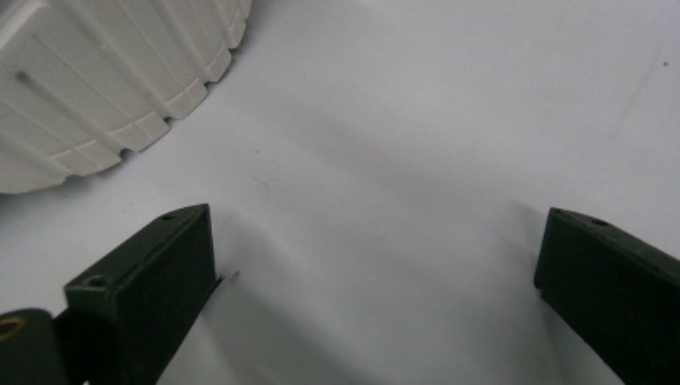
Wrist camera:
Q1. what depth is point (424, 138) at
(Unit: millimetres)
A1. 148 mm.

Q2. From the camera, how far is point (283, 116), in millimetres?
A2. 158 mm.

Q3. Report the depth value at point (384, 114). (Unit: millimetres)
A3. 154 mm.

